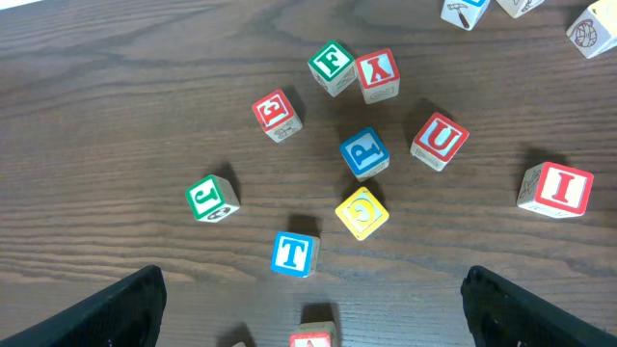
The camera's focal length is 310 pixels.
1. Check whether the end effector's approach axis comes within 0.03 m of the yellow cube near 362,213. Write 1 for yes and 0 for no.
0
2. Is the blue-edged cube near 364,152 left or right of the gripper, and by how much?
0.042 m right
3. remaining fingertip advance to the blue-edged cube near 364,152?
0.154 m
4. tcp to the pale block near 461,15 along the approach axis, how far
0.226 m
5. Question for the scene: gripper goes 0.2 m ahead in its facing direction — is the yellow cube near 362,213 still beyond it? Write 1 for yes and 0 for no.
0
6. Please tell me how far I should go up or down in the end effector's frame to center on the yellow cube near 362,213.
0.057 m down
